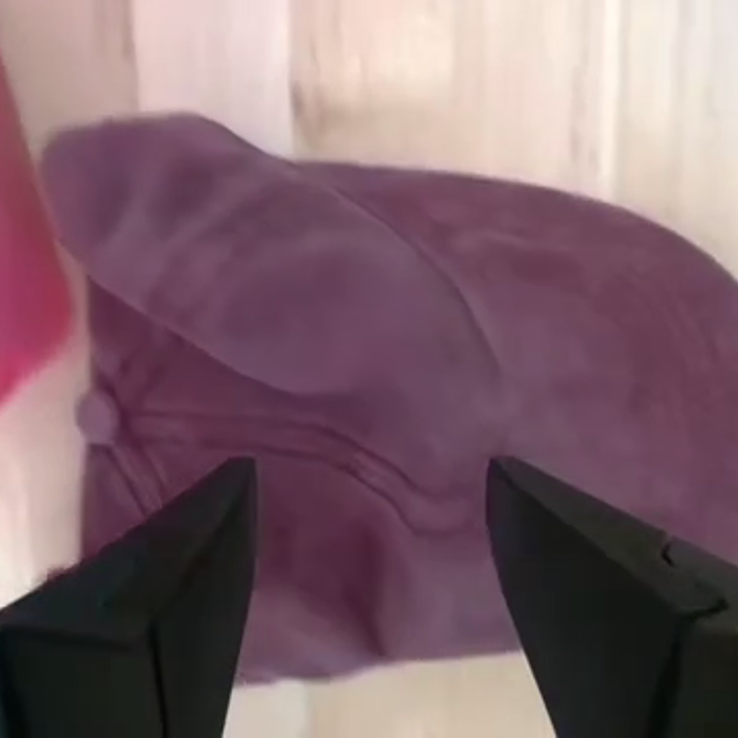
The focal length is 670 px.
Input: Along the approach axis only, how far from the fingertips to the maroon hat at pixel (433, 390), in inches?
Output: Roughly 2.3 in
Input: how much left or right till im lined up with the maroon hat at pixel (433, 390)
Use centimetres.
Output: 1.9 cm right
